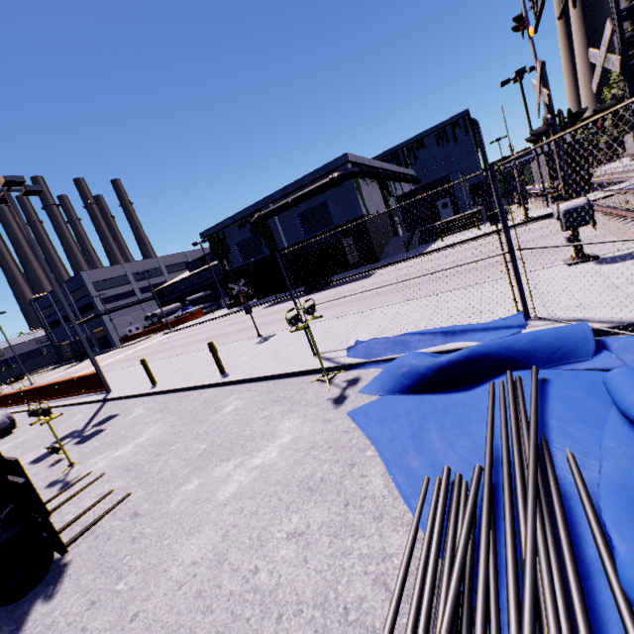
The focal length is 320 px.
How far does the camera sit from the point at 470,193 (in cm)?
5159

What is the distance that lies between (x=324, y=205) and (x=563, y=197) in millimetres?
26918

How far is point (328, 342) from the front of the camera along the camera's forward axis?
9.98 metres

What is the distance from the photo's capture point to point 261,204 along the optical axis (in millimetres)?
35406

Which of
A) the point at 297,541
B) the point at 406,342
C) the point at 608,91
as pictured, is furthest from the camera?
the point at 608,91

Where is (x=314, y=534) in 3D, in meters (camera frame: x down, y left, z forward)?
(2.33, 0.03, 3.40)

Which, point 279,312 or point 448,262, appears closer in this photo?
point 448,262

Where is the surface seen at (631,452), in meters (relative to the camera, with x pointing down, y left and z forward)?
(1.18, -2.74, 2.76)

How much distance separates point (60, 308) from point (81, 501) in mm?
78888

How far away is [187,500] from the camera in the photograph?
480cm

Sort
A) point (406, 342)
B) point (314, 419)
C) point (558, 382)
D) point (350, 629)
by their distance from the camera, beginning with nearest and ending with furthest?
point (350, 629) → point (558, 382) → point (314, 419) → point (406, 342)

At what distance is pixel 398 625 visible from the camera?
236 centimetres

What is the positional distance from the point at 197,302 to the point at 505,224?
60709 mm

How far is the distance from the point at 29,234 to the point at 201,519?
15.9 m

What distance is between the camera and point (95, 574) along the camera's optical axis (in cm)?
400

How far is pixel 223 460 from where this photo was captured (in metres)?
5.58

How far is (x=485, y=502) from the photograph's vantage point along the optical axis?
2.86 metres

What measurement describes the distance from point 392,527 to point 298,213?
34.6m

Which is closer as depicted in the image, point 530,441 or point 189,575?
point 530,441

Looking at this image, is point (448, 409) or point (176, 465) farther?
point (176, 465)

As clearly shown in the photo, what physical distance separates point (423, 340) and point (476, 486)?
13.7 ft

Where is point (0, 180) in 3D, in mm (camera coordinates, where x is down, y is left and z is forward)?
(-5526, 12839, 12859)

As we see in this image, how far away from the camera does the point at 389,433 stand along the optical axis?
449cm
